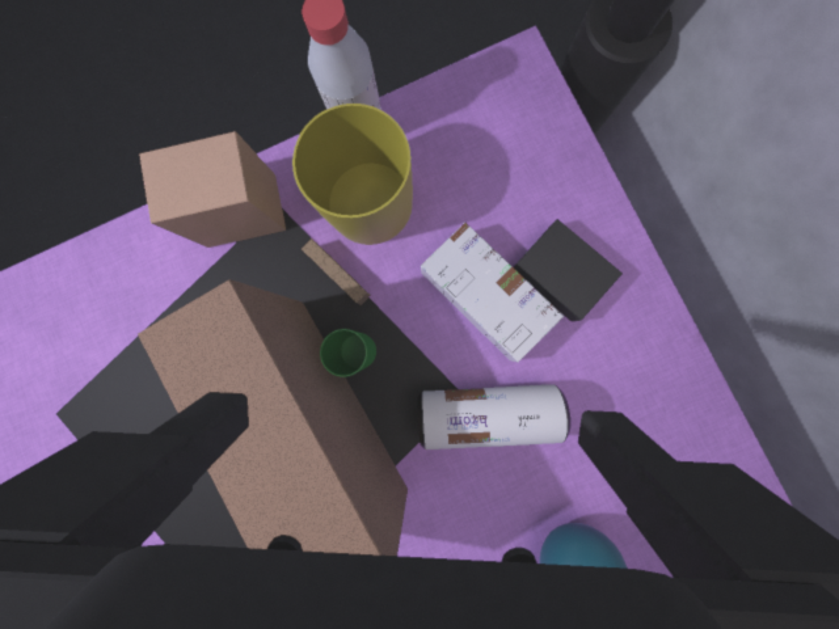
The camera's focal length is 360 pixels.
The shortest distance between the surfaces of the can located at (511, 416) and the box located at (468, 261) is 2.3 centimeters.
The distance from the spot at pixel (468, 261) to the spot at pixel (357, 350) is 14.5 centimeters.
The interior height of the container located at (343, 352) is 6.2 centimeters.
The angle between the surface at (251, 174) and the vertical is 0°.
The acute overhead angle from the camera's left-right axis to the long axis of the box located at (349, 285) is 44°.
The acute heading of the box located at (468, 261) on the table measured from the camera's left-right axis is 45°.
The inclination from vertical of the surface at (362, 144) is 2°.
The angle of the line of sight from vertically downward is 5°.
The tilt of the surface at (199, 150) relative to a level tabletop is 0°.
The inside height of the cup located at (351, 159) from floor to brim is 9.1 centimeters.
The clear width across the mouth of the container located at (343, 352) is 3.9 centimeters.
